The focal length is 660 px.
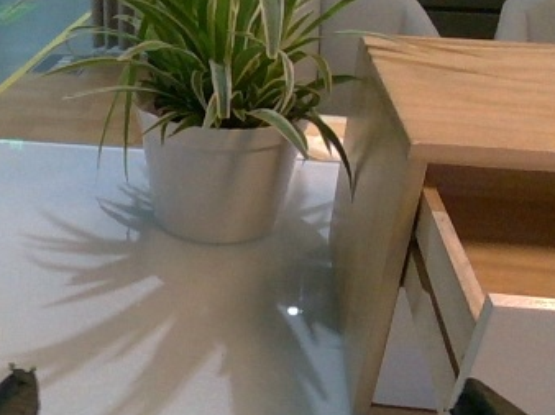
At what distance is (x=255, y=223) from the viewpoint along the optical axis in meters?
0.681

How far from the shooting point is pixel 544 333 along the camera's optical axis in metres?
0.271

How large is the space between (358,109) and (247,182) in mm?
130

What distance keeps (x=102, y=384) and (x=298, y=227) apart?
315 mm

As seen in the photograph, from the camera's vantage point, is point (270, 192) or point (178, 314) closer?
point (178, 314)

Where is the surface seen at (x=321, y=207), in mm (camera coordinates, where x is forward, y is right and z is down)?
(780, 48, 1)

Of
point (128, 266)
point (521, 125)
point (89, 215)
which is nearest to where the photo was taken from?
point (521, 125)

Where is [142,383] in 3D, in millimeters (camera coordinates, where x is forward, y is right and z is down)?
(489, -104, 135)

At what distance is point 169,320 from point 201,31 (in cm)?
25.6

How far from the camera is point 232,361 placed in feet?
1.715

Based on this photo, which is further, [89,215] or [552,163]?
[89,215]

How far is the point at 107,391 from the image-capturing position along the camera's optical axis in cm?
47.7

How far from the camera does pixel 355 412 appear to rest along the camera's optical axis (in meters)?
0.467

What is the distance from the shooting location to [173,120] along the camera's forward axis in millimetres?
617

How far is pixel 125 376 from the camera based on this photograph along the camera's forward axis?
1.617 ft

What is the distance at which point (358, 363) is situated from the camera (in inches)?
18.16

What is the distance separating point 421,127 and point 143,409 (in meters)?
0.272

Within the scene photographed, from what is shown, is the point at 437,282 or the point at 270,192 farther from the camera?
the point at 270,192

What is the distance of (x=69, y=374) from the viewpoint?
48.8 centimetres

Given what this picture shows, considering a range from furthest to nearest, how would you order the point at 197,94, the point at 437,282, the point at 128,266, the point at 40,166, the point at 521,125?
1. the point at 40,166
2. the point at 128,266
3. the point at 197,94
4. the point at 521,125
5. the point at 437,282

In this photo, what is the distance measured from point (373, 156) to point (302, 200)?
0.310 metres

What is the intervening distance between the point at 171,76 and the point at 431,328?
365 millimetres

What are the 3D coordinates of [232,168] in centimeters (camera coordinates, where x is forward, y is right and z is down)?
(62.6, -4.4, -3.7)
